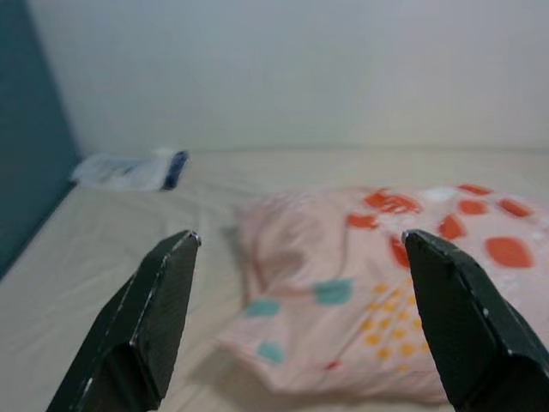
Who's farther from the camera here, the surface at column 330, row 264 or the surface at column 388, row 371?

surface at column 330, row 264

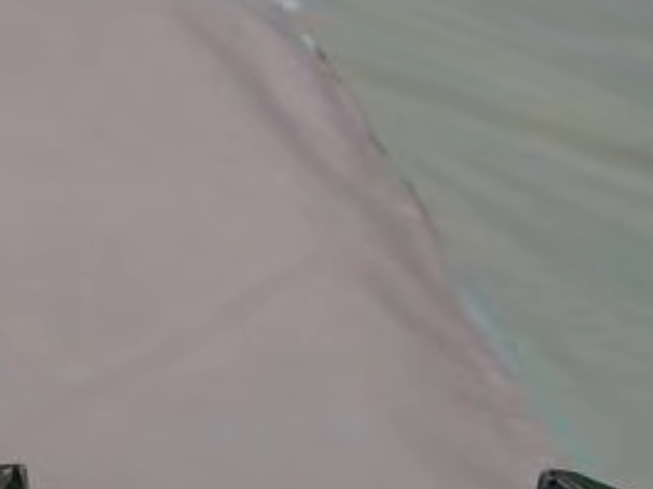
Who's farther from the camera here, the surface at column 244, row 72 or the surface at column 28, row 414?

surface at column 244, row 72

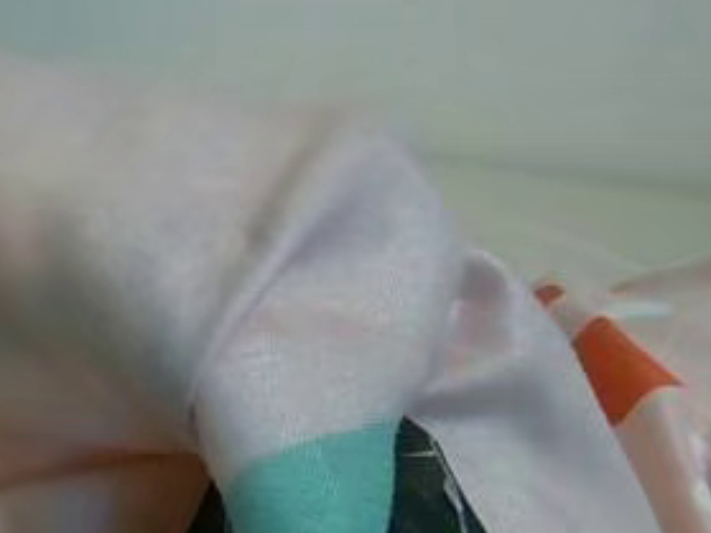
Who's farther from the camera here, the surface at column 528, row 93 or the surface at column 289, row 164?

surface at column 528, row 93

